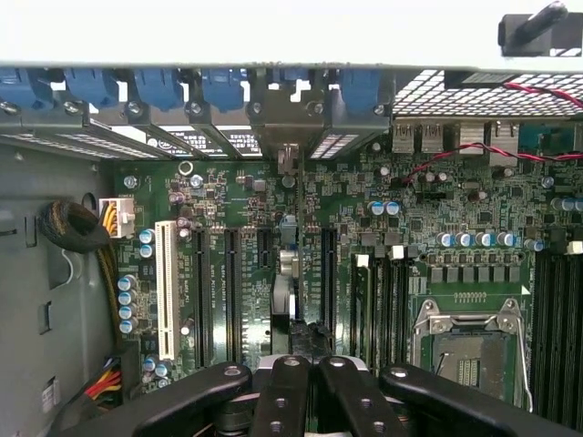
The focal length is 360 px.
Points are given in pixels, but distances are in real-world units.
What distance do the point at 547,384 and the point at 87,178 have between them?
0.326 m

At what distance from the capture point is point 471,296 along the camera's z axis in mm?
237

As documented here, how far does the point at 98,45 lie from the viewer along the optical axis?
0.076 metres

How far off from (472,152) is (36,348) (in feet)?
0.806

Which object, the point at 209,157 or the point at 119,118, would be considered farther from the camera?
the point at 209,157

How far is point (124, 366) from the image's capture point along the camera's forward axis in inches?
8.32

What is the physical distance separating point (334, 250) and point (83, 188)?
154 mm

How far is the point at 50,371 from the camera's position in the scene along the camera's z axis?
0.175 meters

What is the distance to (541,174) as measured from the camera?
234mm

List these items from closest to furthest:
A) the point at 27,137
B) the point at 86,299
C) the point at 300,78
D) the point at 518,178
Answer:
the point at 300,78
the point at 27,137
the point at 86,299
the point at 518,178

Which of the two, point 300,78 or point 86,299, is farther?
point 86,299

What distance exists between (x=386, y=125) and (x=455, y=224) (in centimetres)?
13.9

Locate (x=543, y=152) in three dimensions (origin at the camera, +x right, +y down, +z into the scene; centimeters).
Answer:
(16.5, -4.6, 23.1)

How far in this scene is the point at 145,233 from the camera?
0.223m

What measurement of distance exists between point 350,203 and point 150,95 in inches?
5.91

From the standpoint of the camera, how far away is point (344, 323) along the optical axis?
0.235m

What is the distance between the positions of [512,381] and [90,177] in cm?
30.3

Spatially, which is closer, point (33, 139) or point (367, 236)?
point (33, 139)

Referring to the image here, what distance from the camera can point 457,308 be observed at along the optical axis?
0.778 ft

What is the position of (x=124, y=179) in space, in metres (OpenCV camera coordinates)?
(-0.105, -0.027, 0.226)

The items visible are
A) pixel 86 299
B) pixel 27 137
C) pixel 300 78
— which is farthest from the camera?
pixel 86 299

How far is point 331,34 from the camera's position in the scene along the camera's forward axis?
78 mm

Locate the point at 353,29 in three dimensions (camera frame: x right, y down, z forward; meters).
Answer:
(0.014, -0.042, 0.078)
